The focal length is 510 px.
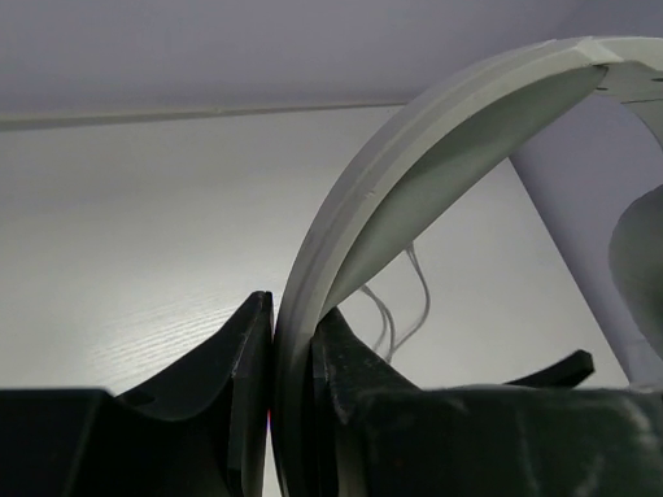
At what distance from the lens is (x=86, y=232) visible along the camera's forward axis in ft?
1.780

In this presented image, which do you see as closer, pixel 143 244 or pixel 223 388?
pixel 223 388

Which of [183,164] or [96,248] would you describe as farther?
[183,164]

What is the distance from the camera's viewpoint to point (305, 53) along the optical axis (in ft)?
2.162

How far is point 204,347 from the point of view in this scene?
0.100m

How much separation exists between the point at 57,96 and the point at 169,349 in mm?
310

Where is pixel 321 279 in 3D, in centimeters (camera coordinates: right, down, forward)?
(-0.2, 0.7, 11.2)

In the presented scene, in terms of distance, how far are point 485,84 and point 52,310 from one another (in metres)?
0.505

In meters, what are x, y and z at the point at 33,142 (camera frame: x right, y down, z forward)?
(-0.337, -0.120, 0.556)

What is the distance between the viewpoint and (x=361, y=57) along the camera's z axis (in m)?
0.717

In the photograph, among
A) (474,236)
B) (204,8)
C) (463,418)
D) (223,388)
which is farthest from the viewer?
(474,236)

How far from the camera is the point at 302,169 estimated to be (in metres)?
0.720

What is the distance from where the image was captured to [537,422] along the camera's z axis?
0.106ft

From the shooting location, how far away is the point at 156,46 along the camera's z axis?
54.3cm

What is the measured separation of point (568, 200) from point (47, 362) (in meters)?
0.820

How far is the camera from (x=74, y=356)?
19.25 inches

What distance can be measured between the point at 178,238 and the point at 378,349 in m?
0.286

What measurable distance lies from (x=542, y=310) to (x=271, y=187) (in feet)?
1.572

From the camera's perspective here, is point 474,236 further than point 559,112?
Yes

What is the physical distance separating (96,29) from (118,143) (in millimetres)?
147

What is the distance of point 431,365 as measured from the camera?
2.239 ft

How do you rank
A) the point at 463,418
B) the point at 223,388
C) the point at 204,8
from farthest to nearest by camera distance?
1. the point at 204,8
2. the point at 223,388
3. the point at 463,418

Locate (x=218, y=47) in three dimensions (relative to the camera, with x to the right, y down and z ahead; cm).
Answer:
(-13.2, -23.5, 58.6)
